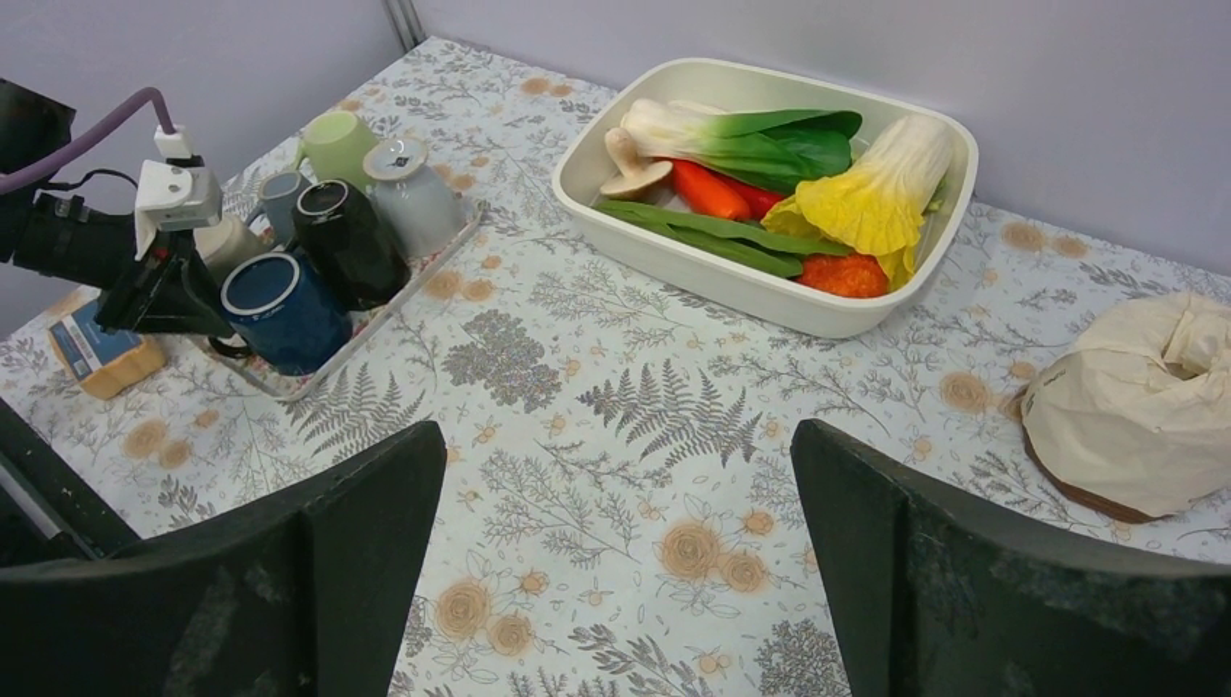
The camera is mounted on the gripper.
Which horizontal direction must the tray seen at column 288, row 388 itself travel to be centred in the picture?
=> right
Is the blue mug seen at column 288, row 318 too wide to fit in the gripper, which opens to 0.2 meters? Answer yes or no.
=> no
To reach the tray seen at column 288, row 388 in this image, which way should the green cup seen at column 336, row 141 go vertically?
=> down
